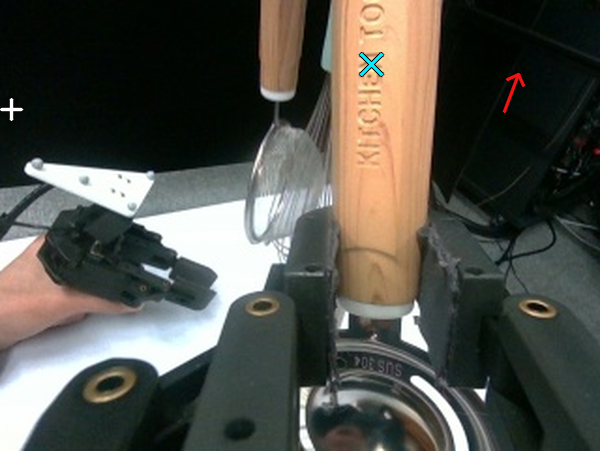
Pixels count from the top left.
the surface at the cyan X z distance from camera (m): 0.086
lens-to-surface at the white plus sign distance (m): 1.137
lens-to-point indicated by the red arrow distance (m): 1.385
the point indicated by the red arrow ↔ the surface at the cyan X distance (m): 1.589
